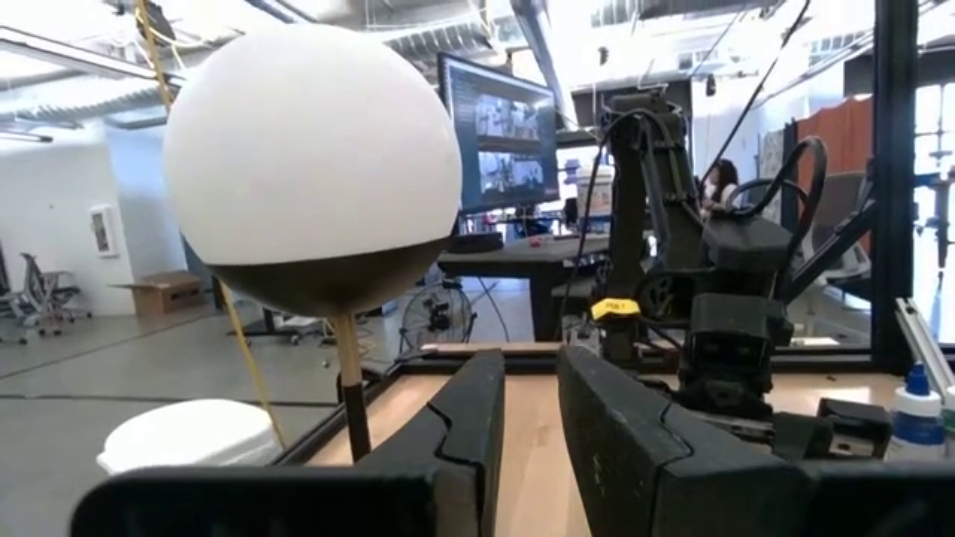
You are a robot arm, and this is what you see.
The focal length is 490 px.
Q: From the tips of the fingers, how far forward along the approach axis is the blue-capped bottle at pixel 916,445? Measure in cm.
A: about 20.8 centimetres
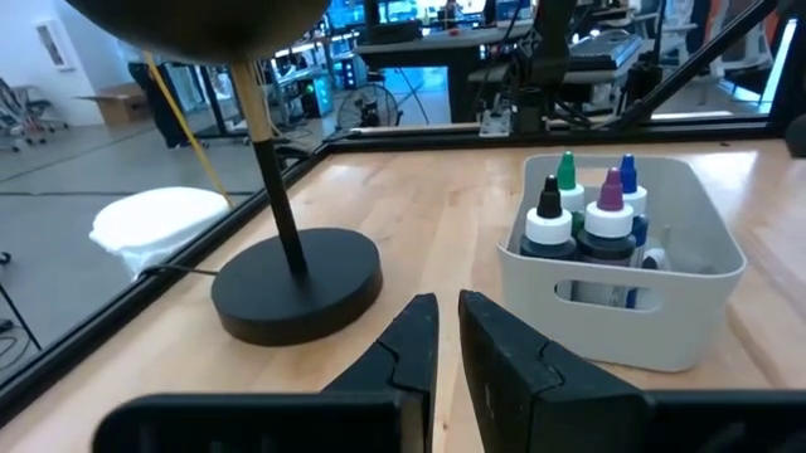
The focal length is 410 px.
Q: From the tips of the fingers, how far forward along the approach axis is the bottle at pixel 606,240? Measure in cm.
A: about 13.7 centimetres
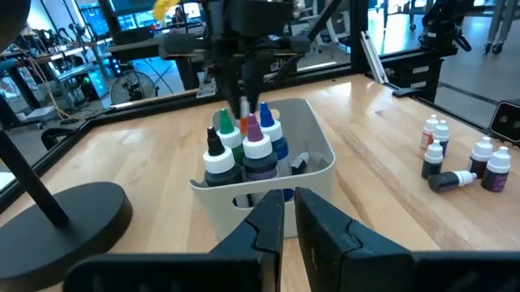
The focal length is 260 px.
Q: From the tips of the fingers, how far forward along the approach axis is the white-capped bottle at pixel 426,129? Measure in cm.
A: about 24.2 centimetres
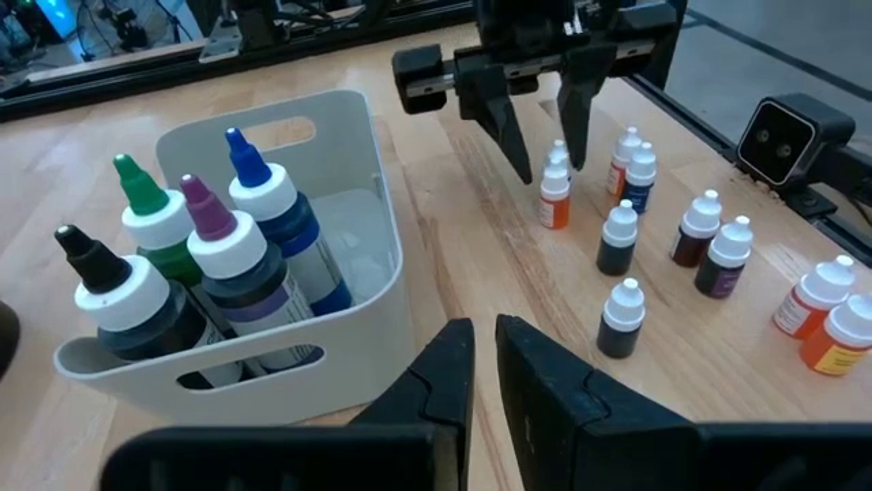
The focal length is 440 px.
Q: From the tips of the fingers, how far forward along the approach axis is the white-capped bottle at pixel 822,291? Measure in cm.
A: about 8.3 centimetres
